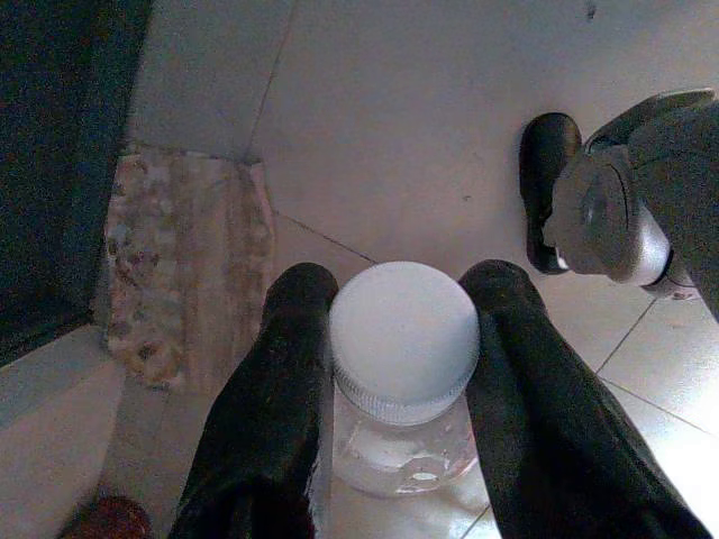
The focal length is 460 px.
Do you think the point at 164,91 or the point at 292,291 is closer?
the point at 292,291

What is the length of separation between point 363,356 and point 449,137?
1.813 ft

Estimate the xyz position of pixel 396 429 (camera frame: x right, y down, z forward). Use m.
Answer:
(0.006, 0.031, 0.087)

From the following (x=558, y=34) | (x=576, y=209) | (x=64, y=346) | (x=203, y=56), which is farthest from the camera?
(x=64, y=346)

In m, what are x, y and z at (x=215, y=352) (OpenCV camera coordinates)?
(-0.246, 0.139, 0.760)

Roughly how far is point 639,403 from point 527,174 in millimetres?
359

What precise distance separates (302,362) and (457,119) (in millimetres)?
566

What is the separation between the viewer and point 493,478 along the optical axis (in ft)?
0.24

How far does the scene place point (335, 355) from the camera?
7.9cm

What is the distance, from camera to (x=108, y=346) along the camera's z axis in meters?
0.76

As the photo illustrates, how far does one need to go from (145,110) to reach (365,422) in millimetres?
711

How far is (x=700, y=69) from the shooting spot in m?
0.51

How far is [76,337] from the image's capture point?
2.485 ft

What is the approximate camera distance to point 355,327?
3.19 inches

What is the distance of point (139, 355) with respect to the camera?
766mm

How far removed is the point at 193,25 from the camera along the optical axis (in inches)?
24.31

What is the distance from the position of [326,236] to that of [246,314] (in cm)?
18.9

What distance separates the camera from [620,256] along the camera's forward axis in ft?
0.83

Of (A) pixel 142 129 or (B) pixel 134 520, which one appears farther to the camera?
(B) pixel 134 520

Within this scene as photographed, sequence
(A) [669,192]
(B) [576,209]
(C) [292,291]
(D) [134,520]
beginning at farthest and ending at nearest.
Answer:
(D) [134,520] > (B) [576,209] > (A) [669,192] > (C) [292,291]

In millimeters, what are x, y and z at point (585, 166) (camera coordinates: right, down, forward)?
(140, -64, 287)

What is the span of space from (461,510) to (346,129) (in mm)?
606
